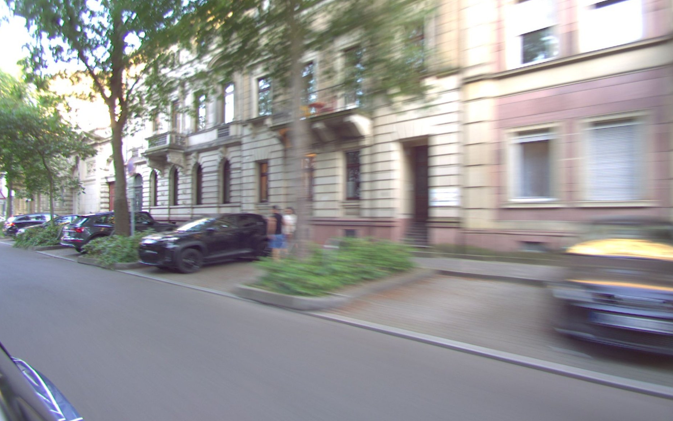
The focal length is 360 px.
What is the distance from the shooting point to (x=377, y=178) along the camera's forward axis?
12.3m

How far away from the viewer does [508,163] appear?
32.5 feet

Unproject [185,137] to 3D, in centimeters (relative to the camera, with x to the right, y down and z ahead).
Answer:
(-855, -401, 2032)

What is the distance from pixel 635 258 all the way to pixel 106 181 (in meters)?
31.4

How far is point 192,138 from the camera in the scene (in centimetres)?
1992

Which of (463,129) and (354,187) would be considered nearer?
(463,129)

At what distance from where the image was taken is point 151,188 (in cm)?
2322

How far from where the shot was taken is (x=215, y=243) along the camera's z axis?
1002 centimetres

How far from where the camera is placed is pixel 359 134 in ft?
40.8

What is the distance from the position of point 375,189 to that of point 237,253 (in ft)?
16.6

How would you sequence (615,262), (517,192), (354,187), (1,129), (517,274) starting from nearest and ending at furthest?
(615,262), (517,274), (517,192), (354,187), (1,129)

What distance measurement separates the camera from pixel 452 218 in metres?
10.7

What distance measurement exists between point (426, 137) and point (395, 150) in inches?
42.2

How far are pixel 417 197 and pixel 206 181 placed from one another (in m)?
11.6

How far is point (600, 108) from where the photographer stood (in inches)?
342

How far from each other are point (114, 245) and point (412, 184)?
10.3 meters

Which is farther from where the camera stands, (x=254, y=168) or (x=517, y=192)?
(x=254, y=168)

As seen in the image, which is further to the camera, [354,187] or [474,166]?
[354,187]

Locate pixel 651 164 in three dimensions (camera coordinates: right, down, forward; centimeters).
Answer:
(699, -98, 810)

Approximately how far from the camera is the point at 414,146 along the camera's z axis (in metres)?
12.8

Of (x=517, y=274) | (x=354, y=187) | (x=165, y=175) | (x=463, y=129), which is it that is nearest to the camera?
(x=517, y=274)

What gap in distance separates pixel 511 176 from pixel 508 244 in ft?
5.94

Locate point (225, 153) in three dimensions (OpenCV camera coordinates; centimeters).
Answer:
(-557, -276, 1797)
